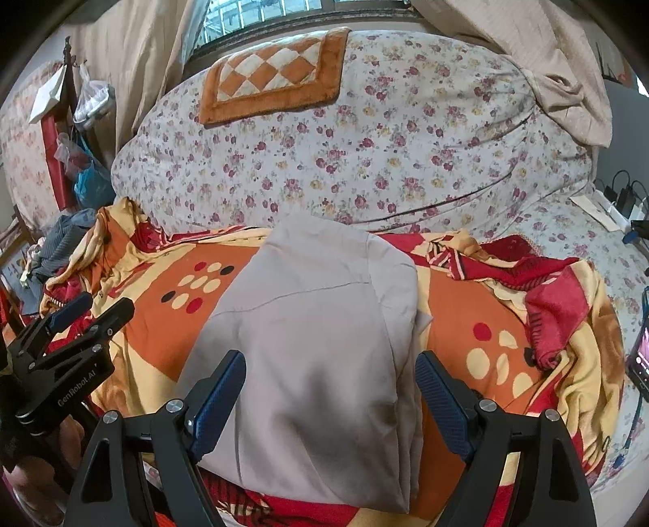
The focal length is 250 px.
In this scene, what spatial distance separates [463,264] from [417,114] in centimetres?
35.7

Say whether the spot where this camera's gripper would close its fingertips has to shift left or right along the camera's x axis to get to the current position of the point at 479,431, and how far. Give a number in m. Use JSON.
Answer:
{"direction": "right", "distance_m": 0.048}

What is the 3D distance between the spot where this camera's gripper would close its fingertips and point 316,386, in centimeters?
6.3

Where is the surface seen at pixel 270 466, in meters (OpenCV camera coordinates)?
(-0.040, 0.129, 0.143)

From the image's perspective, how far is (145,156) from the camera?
2.058ft

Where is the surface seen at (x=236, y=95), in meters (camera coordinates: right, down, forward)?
(-0.236, -0.503, 0.481)

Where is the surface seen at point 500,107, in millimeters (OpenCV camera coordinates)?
(412, -425, 366)

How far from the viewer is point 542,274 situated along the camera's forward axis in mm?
292

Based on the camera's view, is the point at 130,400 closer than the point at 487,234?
Yes

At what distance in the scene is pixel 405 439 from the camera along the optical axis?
0.150 meters

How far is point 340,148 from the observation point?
505mm

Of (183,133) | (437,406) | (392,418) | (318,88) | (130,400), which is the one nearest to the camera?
(437,406)

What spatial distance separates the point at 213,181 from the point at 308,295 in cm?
53.0

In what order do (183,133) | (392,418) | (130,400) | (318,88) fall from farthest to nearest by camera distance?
(183,133) > (318,88) > (130,400) > (392,418)

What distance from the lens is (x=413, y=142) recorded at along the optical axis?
470 millimetres

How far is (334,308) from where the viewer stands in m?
0.217

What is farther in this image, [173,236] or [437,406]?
[173,236]

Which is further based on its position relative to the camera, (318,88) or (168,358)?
(318,88)

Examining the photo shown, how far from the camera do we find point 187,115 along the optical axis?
0.534 m

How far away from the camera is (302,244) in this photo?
295 millimetres

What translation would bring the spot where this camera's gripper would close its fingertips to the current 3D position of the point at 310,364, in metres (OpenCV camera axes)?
(-0.013, 0.024, 0.061)

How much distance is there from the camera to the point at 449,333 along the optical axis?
27.6 centimetres

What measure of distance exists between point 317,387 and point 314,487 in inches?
3.04

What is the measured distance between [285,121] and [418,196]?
357mm

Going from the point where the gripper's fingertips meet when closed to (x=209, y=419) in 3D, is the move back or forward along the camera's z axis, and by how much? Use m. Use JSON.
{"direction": "back", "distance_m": 0.061}

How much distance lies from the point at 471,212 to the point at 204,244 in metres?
0.628

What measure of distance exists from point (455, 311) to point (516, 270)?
173 mm
